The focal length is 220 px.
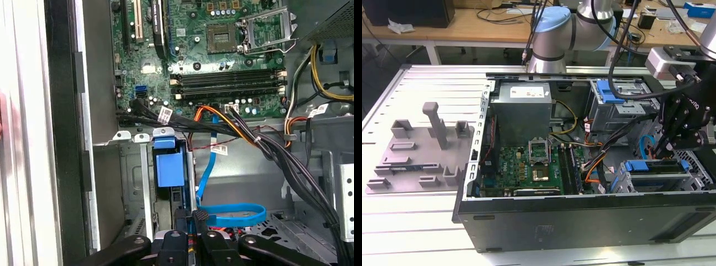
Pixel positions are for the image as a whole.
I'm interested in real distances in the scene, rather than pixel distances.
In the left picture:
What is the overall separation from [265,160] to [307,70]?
0.478ft

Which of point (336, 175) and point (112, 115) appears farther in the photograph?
point (112, 115)

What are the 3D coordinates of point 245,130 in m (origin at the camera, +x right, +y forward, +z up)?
(0.083, 0.262, 0.006)

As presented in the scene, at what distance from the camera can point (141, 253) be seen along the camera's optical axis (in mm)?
104

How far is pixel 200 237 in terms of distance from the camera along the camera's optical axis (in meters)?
0.117

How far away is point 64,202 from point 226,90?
0.239 meters

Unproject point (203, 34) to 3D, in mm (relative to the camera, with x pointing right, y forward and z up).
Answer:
(41, 318, 147)

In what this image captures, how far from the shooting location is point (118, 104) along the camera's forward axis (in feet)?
1.045

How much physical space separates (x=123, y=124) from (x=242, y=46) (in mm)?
204

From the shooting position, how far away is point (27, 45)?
1.135ft

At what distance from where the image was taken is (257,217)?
0.172 metres

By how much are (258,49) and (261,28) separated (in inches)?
1.25

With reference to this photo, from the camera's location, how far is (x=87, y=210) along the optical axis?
0.168 meters

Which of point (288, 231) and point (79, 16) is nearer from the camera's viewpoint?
point (79, 16)

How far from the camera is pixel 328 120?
0.727 ft

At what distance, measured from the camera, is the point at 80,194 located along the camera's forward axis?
6.44 inches

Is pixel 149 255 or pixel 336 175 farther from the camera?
pixel 336 175
